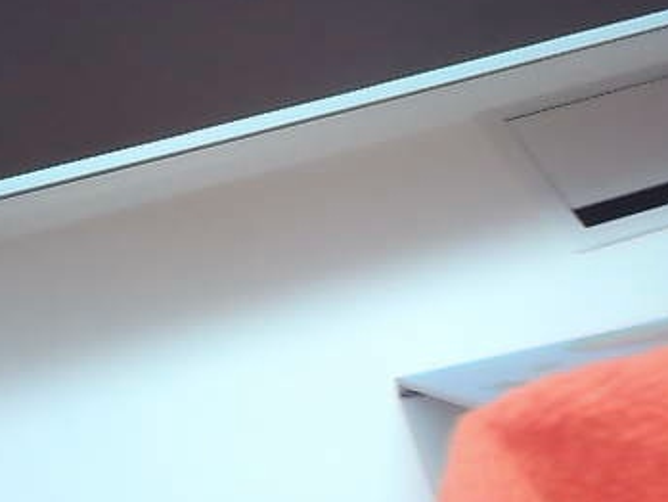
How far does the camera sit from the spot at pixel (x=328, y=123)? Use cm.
51.9

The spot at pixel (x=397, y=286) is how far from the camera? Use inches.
17.0

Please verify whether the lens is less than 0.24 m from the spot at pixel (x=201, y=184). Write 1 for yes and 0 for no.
0

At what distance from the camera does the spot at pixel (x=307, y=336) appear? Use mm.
415

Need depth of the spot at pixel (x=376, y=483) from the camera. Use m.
0.362

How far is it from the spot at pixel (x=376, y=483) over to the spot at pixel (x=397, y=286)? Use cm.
10.6

